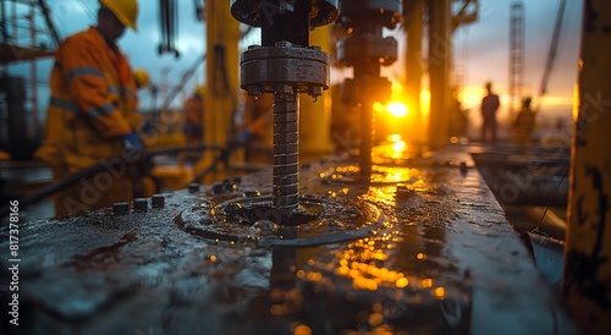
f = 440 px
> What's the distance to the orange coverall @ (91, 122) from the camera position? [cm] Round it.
~241cm
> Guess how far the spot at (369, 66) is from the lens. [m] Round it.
~1.89m
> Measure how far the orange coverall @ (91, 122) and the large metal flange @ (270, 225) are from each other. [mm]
~1757mm
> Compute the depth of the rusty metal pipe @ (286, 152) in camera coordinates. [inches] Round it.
~47in
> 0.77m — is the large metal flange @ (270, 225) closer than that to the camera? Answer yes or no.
no
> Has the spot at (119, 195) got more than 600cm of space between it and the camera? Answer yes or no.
no
